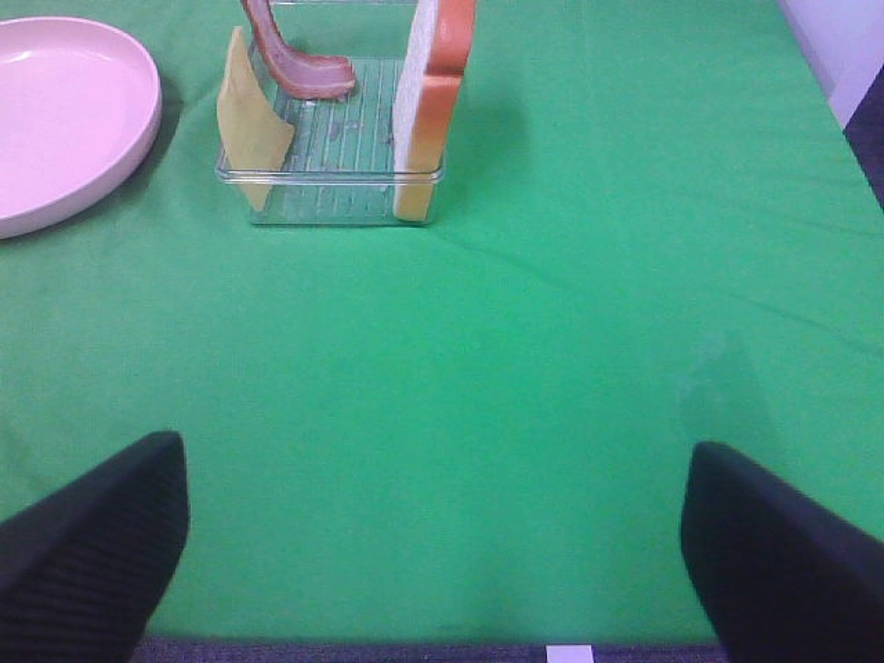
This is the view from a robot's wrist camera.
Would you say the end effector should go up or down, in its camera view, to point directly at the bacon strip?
Up
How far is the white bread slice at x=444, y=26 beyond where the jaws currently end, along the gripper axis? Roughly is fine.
About 27 cm
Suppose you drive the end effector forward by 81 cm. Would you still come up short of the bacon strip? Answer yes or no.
No
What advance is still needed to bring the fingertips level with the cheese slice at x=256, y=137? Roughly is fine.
About 34 cm
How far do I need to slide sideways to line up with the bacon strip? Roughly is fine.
9 cm left
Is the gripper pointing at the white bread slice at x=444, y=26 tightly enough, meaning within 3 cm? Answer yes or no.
No
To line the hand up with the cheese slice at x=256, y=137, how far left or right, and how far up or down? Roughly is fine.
11 cm left, then 2 cm up
